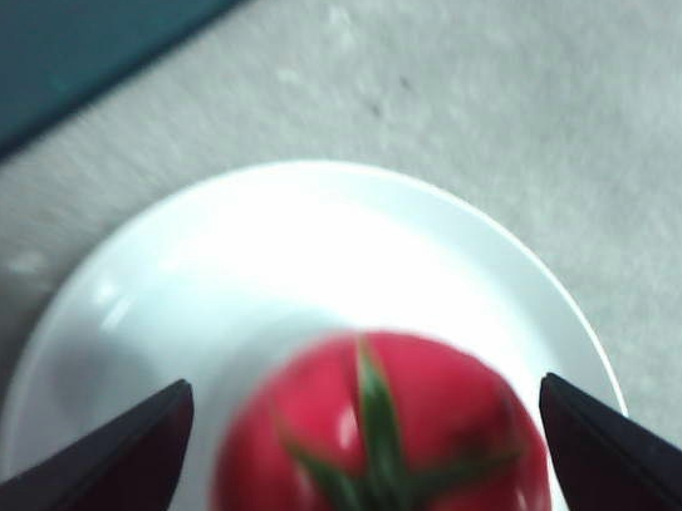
**Question:** Say the depth of the spot at x=72, y=406.
**Answer:** In camera coordinates, the spot at x=72, y=406 has a depth of 16.6 cm.

**Question:** How much farther from the camera is the spot at x=275, y=200 than the tomato near x=383, y=450?
**Answer:** Seen from the camera, the spot at x=275, y=200 lies further off than the tomato near x=383, y=450 by about 8.6 cm.

**Question:** I'm trying to figure out if the spot at x=383, y=373 or the spot at x=96, y=145 is closer to the camera. Which?
**Answer:** Of the spot at x=383, y=373 and the spot at x=96, y=145, the camera is closer to the spot at x=383, y=373.

**Question:** The spot at x=264, y=245 is how far from the camera?
**Answer:** Looking through the camera, the spot at x=264, y=245 is about 20.5 cm away.

